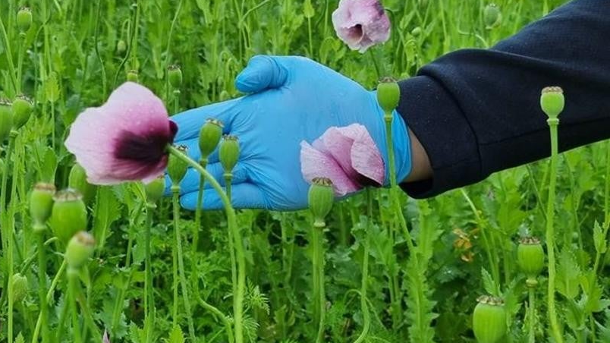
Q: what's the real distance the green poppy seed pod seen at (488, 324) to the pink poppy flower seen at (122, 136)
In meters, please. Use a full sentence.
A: The straight-line distance between the green poppy seed pod seen at (488, 324) and the pink poppy flower seen at (122, 136) is 0.30 metres.
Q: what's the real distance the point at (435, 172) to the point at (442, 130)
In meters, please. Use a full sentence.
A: The straight-line distance between the point at (435, 172) and the point at (442, 130) is 0.05 metres.
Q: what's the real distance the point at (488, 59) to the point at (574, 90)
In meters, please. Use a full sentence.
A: The straight-line distance between the point at (488, 59) and the point at (574, 90) is 0.10 metres.
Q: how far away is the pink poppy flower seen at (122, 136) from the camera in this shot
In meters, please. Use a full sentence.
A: Looking through the camera, the pink poppy flower seen at (122, 136) is about 1.00 metres away.
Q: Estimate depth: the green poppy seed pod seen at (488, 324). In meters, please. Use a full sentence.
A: The z-distance from the camera to the green poppy seed pod seen at (488, 324) is 1.03 metres.
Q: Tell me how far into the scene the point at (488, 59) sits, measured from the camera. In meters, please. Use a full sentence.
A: From the viewpoint of this photo, the point at (488, 59) is 1.53 metres away.
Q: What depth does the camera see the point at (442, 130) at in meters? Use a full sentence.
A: The point at (442, 130) is at a depth of 1.53 metres.
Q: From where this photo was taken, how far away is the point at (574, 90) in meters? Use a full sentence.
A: The point at (574, 90) has a depth from the camera of 1.50 metres.
